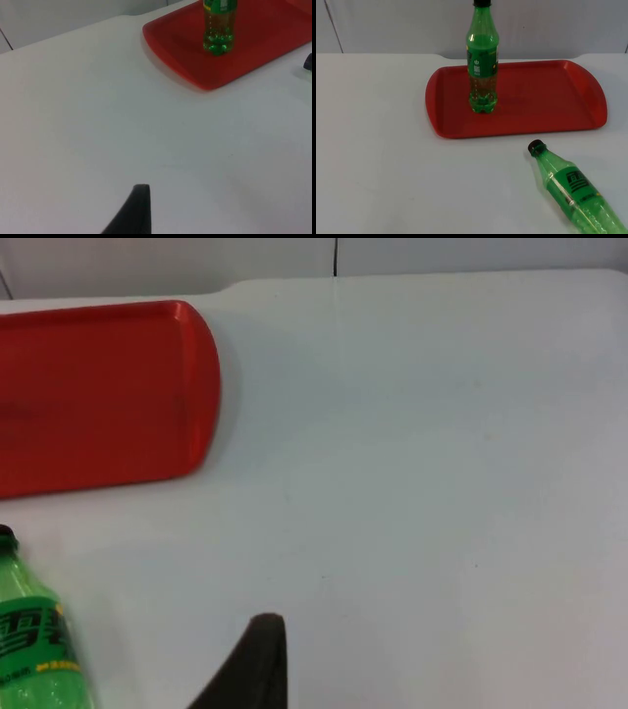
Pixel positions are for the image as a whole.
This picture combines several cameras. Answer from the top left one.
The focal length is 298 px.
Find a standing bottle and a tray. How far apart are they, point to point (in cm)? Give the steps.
Standing bottle: at (219, 30), depth ≈ 56.3 cm
Tray: at (180, 53), depth ≈ 61.6 cm
Gap across the image ≈ 7.6 cm
Depth gap = 61.6 − 56.3 = 5.3 cm
Straight-line distance = √(gap across the image² + depth gap²) = √(7.6² + 5.3²) = 9.3 cm
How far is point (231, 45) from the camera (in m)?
0.60
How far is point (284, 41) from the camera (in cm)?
61.2
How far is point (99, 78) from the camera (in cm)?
60.5
